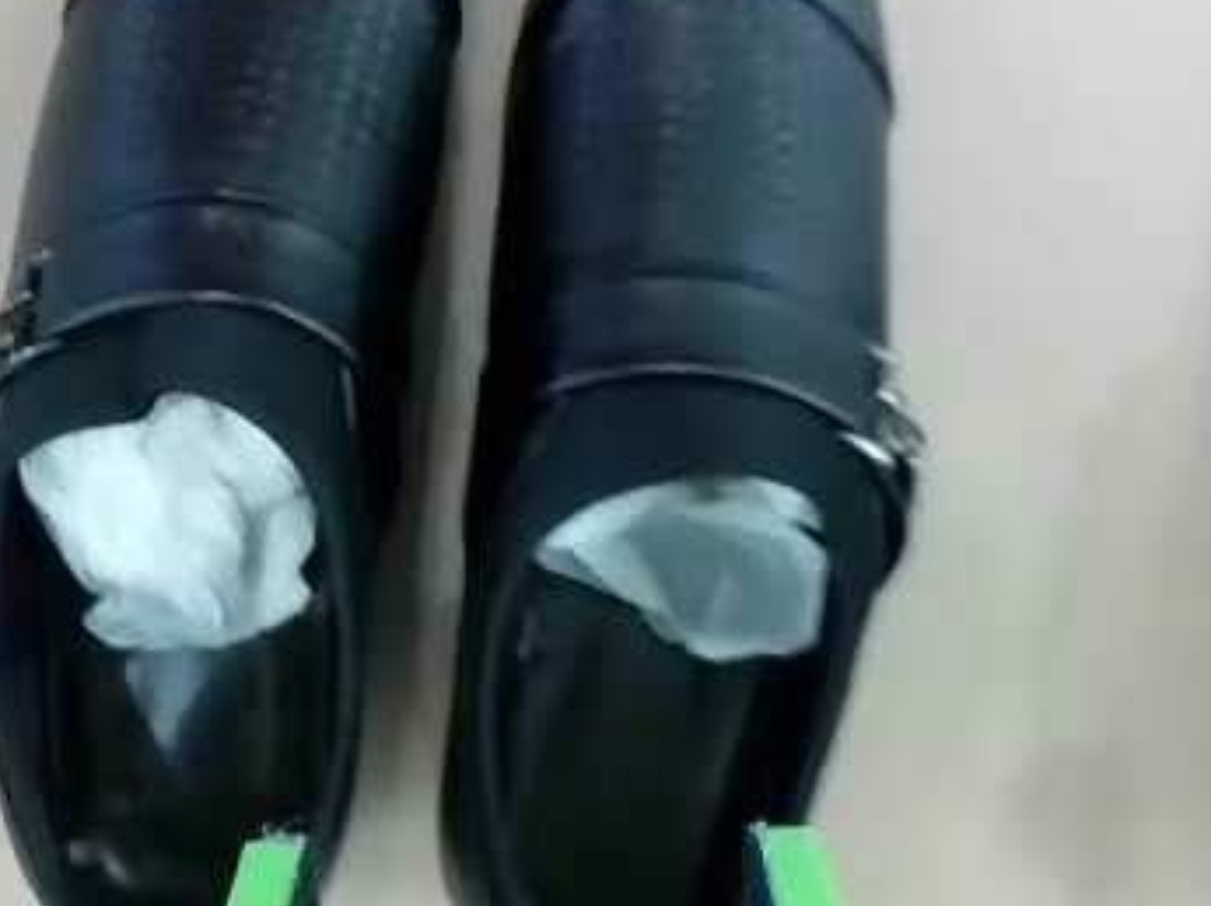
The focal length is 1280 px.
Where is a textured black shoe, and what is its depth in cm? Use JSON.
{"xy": [684, 330], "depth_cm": 20.5}
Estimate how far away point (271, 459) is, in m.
0.207
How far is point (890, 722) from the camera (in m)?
0.308
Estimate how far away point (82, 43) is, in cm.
23.1
